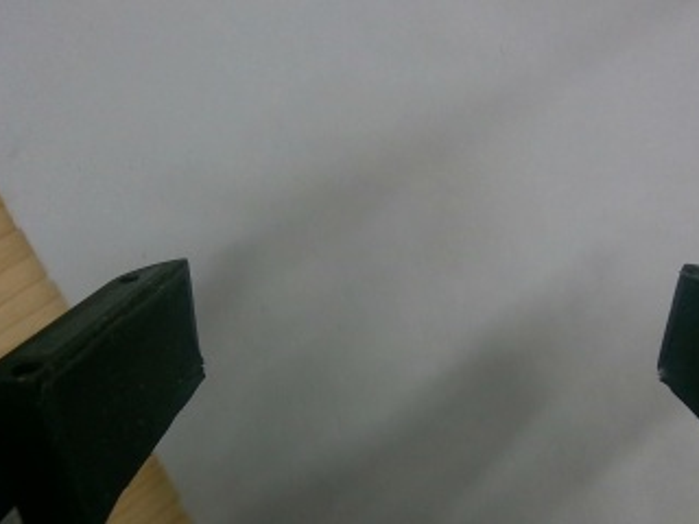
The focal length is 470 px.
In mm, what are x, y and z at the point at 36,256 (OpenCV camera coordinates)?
(-90, -2, 143)

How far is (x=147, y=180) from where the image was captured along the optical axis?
0.480 ft

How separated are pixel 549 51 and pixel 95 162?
0.14m

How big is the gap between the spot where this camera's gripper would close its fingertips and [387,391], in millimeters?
35

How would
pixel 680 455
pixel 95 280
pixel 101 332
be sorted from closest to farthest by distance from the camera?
pixel 101 332 < pixel 680 455 < pixel 95 280

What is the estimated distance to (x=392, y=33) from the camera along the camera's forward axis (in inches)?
5.97

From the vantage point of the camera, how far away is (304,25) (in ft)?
0.51

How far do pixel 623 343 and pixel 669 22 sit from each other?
10.5 centimetres

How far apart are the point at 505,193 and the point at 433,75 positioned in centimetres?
4.4

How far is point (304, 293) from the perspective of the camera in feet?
0.45

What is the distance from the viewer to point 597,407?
12.2 cm

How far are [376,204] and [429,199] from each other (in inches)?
0.62

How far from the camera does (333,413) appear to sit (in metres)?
0.13

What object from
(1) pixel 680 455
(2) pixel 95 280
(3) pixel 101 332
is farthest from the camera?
(2) pixel 95 280

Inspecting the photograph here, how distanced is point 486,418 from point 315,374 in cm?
4.8

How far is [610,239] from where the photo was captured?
5.24 inches

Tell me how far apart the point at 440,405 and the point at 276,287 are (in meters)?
0.06

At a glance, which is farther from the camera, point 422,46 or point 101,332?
point 422,46

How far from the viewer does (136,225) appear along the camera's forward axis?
14.4 centimetres

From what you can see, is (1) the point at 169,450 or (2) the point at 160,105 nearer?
(1) the point at 169,450

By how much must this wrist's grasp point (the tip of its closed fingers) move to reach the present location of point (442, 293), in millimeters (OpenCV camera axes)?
(8, 3, 22)

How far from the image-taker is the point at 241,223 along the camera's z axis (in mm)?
143

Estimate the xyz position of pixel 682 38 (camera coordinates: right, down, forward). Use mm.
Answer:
(107, -72, 143)

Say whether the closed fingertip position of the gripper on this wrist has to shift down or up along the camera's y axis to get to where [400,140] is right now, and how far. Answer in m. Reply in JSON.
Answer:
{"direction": "up", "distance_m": 0.044}

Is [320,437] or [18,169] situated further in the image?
[18,169]

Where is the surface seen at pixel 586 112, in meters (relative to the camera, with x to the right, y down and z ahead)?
(0.073, -0.046, 0.140)

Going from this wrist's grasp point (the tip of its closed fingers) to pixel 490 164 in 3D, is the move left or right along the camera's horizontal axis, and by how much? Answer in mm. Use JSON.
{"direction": "right", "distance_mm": 24}
